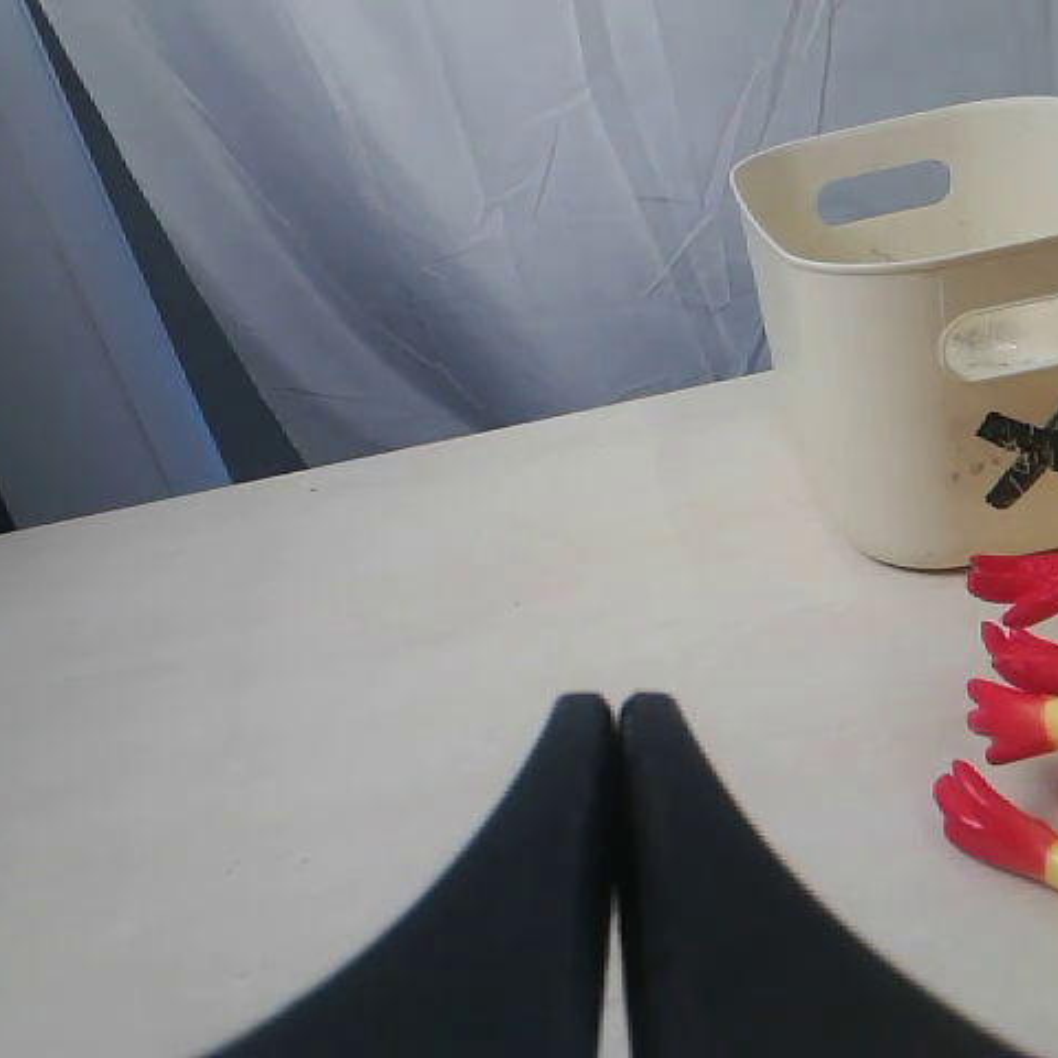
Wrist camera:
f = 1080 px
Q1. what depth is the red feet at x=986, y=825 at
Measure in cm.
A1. 32.1 centimetres

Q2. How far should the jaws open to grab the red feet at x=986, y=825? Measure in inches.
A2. 0.8 inches

